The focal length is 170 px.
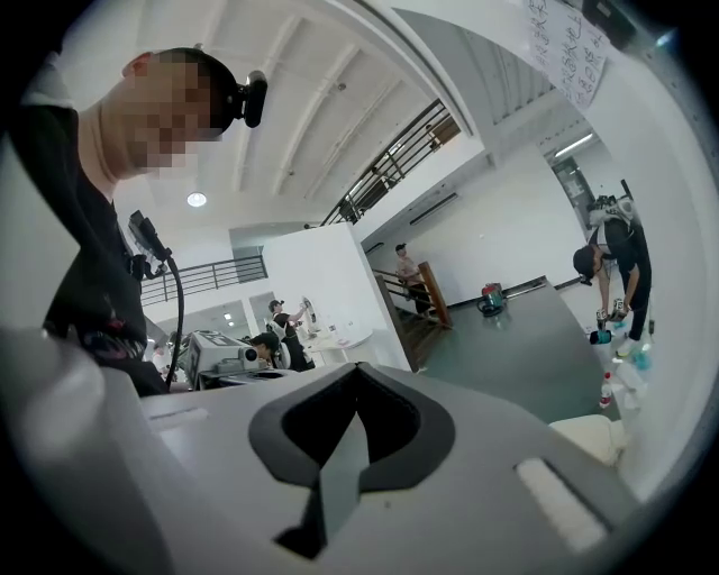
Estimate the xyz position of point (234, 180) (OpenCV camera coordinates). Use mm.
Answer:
(-4508, -3630, 4724)

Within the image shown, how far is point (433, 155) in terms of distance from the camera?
2338 mm

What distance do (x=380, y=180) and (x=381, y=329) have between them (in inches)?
128.94

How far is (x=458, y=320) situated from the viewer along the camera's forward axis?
9.861 feet

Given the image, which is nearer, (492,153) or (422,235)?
(492,153)

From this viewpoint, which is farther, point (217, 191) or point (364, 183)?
point (217, 191)

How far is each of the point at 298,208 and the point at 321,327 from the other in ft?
18.91

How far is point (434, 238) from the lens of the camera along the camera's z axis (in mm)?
3910

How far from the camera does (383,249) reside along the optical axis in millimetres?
4975

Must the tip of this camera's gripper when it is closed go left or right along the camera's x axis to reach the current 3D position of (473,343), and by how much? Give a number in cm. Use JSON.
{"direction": "right", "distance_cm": 153.0}

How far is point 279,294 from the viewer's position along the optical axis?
14.322 feet

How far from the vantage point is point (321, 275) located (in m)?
2.52

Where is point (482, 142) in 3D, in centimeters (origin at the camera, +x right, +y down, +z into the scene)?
(168.4, -192.4, 163.4)

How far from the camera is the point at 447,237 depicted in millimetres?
3676

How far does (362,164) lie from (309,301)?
6.24 meters

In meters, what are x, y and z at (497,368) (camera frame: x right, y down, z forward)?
(1.314, 0.841, 1.264)

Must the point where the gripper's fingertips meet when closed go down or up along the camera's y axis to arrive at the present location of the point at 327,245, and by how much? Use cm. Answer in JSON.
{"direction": "up", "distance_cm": 56.0}

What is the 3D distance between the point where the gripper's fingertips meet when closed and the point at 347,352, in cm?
167.5

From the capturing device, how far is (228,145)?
3.45 metres

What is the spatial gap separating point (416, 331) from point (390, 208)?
239.7 centimetres

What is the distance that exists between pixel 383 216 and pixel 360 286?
2.03 meters

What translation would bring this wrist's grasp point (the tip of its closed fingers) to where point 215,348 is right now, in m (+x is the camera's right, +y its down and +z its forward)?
(-0.182, 0.035, 0.066)

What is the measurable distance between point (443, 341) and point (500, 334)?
0.87 m

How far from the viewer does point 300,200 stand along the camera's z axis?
683.0 centimetres

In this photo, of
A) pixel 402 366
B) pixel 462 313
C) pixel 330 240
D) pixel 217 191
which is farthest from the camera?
pixel 217 191

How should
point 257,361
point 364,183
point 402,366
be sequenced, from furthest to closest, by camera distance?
point 364,183 → point 402,366 → point 257,361
